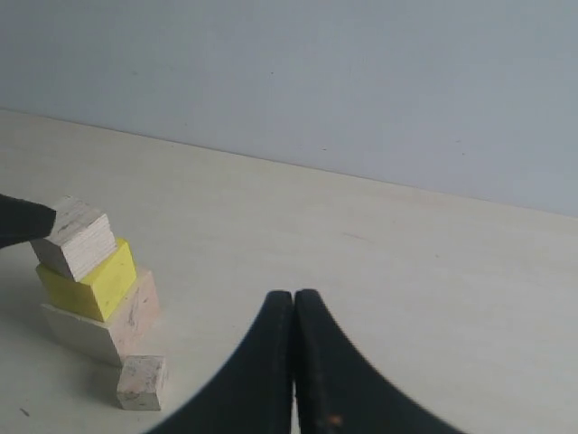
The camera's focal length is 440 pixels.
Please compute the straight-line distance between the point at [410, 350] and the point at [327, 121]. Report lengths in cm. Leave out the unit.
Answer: 36.1
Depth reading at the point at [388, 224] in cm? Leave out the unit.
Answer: 67.5
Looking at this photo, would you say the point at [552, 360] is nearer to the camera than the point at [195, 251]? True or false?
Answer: True.
